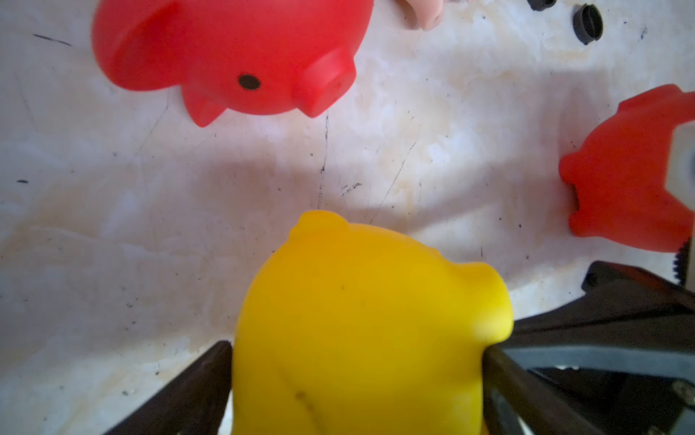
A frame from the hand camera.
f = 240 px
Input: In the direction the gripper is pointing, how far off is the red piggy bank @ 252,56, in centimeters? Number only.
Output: 3.3
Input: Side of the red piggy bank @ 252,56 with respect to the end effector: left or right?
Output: left
